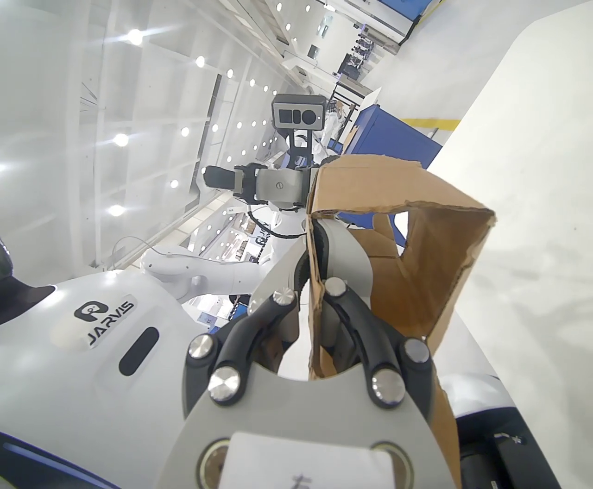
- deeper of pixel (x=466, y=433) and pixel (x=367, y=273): pixel (x=466, y=433)
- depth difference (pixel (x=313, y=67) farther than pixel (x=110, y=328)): 602 cm
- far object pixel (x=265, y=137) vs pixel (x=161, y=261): pixel (x=265, y=137)
